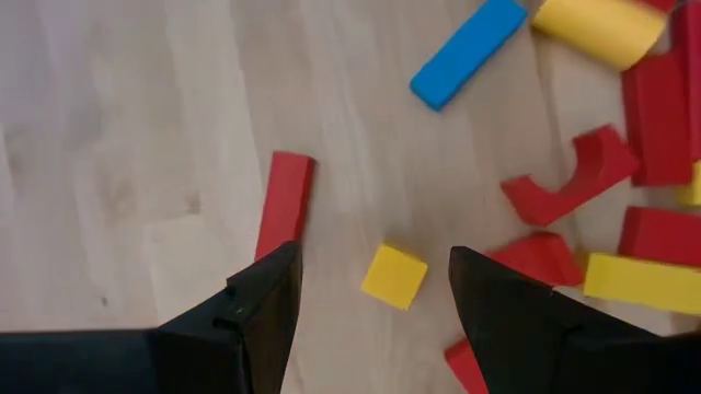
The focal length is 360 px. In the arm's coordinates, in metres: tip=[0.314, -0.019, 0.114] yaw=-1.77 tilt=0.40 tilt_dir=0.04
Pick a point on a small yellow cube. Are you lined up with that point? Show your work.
Small yellow cube: pixel (393, 277)
Spot straight below the gripper: (389, 237)
Gap right in the picture ≈ 0.002 m
Gap up in the picture ≈ -0.021 m
Picture right, in the arm's axes = (cos(yaw), sin(yaw)) = (cos(-1.77), sin(-1.77)) = (-0.198, -0.980)
Picture up, in the arm's axes = (-sin(yaw), cos(yaw)) = (0.980, -0.198)
Move = gap right × picture right + gap up × picture up = 0.002 × (-0.198, -0.980) + (-0.021) × (0.980, -0.198) = (-0.021, 0.002) m
New position = tip + move = (0.314, -0.019) + (-0.021, 0.002) = (0.293, -0.017) m
Distance to move = √((-0.021)² + 0.002²) = 0.021 m
Lined up (within 0.02 m)? 0.021 ≥ 0.02, so no
